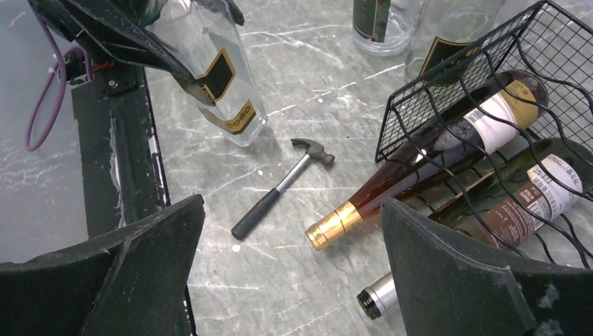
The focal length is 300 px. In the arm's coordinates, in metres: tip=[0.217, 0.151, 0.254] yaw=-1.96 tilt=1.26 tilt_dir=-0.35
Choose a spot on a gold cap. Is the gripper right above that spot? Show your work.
Gold cap: at (324, 232)
Where the gripper would land: (319, 257)
Offset right in the picture ~ 0.008 m
Offset up in the picture ~ 0.022 m
Picture right, in the arm's axes = (cos(yaw), sin(yaw)) = (cos(-1.96), sin(-1.96)) = (-0.379, -0.925)
Picture up, in the arm's axes = (-sin(yaw), cos(yaw)) = (0.925, -0.379)
Move = offset right * picture right + offset up * picture up = 0.008 * (-0.379, -0.925) + 0.022 * (0.925, -0.379) = (0.017, -0.016) m
Goal = tip + move = (0.217, 0.151) + (0.017, -0.016) = (0.234, 0.135) m
Length of the move = sqrt(0.017**2 + (-0.016)**2) = 0.023 m
Lined up (within 0.02 m)? 0.023 >= 0.02, so no
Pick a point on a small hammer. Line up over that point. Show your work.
Small hammer: at (315, 153)
Where the gripper would land: (319, 257)
Offset right in the picture ~ -0.002 m
Offset up in the picture ~ 0.134 m
Picture right, in the arm's axes = (cos(yaw), sin(yaw)) = (cos(-1.96), sin(-1.96)) = (-0.379, -0.925)
Picture up, in the arm's axes = (-sin(yaw), cos(yaw)) = (0.925, -0.379)
Move = offset right * picture right + offset up * picture up = -0.002 * (-0.379, -0.925) + 0.134 * (0.925, -0.379) = (0.125, -0.049) m
Goal = tip + move = (0.217, 0.151) + (0.125, -0.049) = (0.342, 0.102) m
Length of the move = sqrt(0.125**2 + (-0.049)**2) = 0.134 m
Lined up before the move (within 0.02 m)? 0.134 >= 0.02, so no
